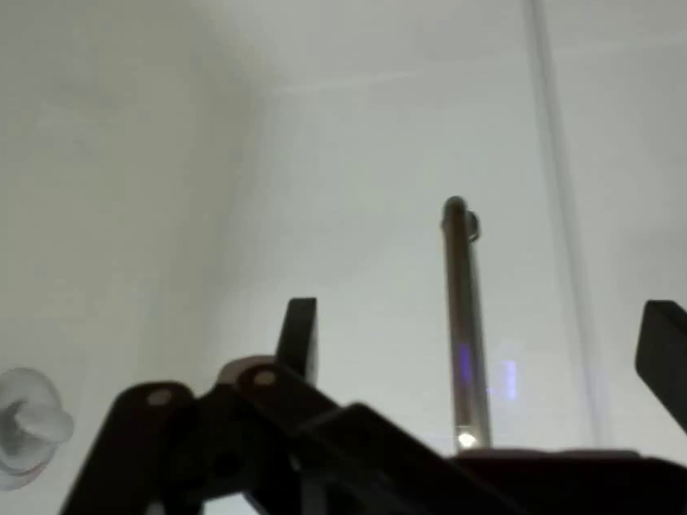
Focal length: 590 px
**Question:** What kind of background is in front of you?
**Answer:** There are smooth, plain white walls or panels in front of you.

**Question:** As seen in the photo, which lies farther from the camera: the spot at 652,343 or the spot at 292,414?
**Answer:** spot at 652,343

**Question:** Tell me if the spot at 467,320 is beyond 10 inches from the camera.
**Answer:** Yes

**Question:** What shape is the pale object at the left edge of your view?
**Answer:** It is roughly round, with a knob-like part sticking out.

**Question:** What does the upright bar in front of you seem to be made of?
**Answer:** Shiny metal

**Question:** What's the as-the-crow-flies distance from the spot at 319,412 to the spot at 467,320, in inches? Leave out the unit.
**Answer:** 11.8

